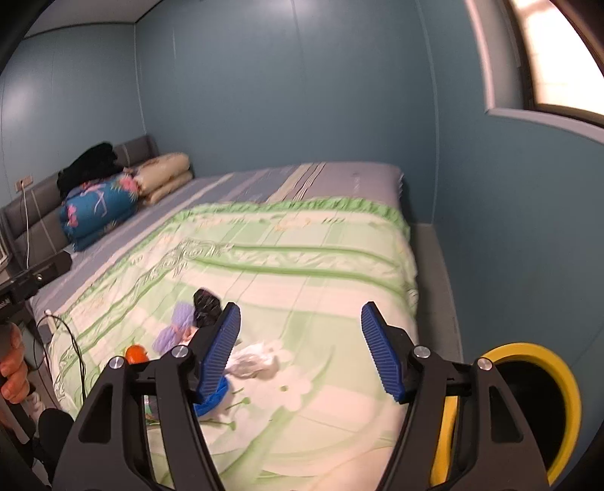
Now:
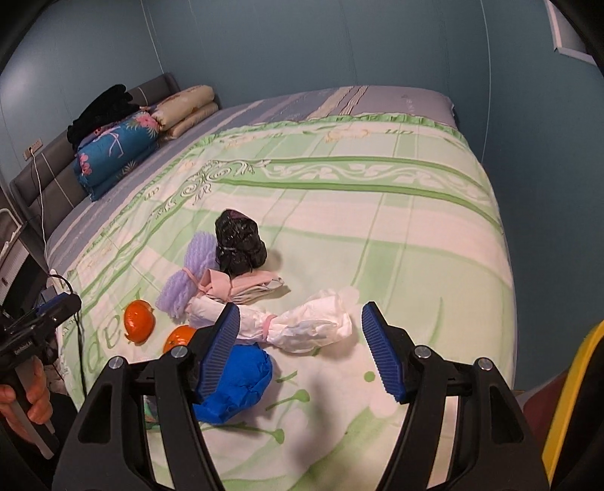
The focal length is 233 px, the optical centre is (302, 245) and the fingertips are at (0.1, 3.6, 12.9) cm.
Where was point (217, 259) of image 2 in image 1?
[194, 320]
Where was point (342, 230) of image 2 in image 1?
[276, 303]
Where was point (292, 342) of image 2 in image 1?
[240, 368]
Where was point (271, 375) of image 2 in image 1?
[228, 388]
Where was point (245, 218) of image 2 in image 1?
[213, 295]
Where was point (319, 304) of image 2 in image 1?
[255, 347]
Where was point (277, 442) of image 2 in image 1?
[232, 429]
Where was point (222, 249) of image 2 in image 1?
[198, 314]
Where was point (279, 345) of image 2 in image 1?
[232, 371]
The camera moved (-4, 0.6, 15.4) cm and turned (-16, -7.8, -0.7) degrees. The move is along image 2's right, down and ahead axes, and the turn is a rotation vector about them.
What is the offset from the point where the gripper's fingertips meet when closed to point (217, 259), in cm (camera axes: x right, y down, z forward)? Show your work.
In image 1: (194, 320)
Lens distortion: too large to triangulate
Depth ~ 28.7 cm
Right of the camera ~ -11.0 cm
Down from the camera ~ 1.8 cm
Offset = (right, down, depth) - fingertips = (-11.0, 1.8, 28.7) - (0.1, 3.6, 12.9) = (-11.1, -1.8, 15.8) cm
Between the fingers? no
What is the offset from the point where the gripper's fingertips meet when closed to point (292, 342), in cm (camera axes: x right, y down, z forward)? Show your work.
In image 1: (240, 368)
Lens distortion: too large to triangulate
Depth ~ 18.3 cm
Right of the camera ~ -0.8 cm
Down from the camera ~ 8.1 cm
Offset = (right, down, depth) - fingertips = (-0.8, 8.1, 18.3) - (0.1, 3.6, 12.9) = (-0.9, 4.5, 5.4) cm
Between the fingers? no
